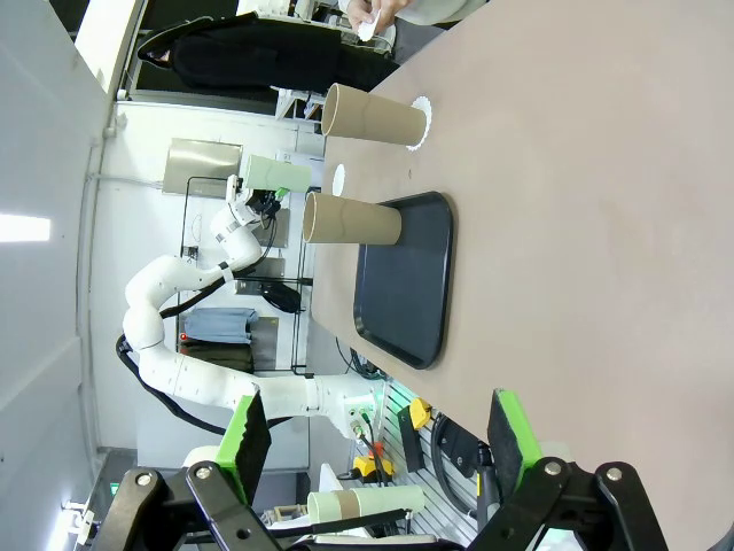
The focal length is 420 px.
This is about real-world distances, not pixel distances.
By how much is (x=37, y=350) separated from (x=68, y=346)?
639mm

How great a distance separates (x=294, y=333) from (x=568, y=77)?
14.485 feet

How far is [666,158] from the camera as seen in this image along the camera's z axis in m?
0.266

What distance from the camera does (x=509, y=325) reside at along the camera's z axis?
0.447 m

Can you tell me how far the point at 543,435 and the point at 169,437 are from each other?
15.054 feet

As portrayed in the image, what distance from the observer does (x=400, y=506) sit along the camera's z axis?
2.685 ft

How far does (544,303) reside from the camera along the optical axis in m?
0.400

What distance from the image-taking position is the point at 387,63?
2.436 m

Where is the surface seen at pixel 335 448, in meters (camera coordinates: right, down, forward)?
(-0.316, 1.474, 3.676)

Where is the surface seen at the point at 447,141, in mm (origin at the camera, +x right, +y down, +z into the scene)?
(116, -219, 585)

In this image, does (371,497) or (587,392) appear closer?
(587,392)

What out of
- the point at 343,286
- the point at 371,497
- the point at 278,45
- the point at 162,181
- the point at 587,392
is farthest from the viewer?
the point at 162,181

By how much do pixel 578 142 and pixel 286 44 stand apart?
7.261ft

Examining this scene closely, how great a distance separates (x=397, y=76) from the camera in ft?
2.489

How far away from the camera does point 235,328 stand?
4.180 m

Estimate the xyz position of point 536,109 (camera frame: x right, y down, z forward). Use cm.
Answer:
(18.7, -20.1, 41.1)

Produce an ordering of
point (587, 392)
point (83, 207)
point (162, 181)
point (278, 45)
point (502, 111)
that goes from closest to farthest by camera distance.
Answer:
point (587, 392) < point (502, 111) < point (278, 45) < point (83, 207) < point (162, 181)

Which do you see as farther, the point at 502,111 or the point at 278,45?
the point at 278,45

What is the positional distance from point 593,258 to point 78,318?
4.399 m

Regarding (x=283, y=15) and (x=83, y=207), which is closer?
(x=283, y=15)

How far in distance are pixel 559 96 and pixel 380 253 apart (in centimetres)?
46.6

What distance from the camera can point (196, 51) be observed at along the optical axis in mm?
1985

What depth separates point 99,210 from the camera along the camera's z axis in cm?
368.2
